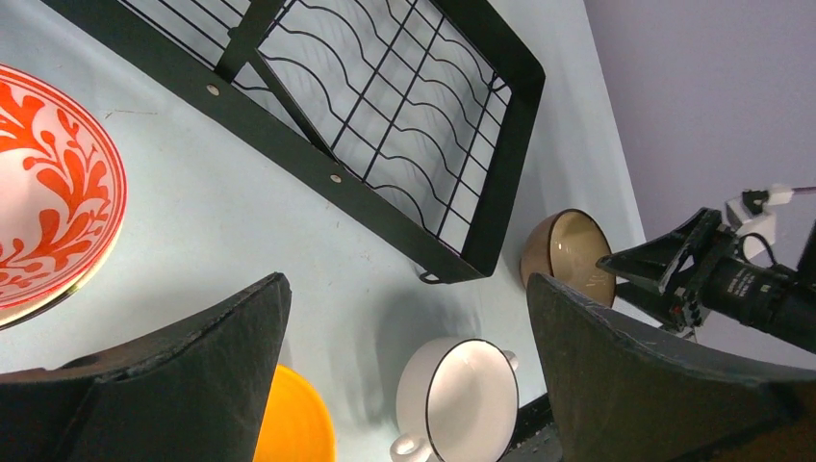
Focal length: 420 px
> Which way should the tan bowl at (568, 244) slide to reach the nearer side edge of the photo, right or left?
right
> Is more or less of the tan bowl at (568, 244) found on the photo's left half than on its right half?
less
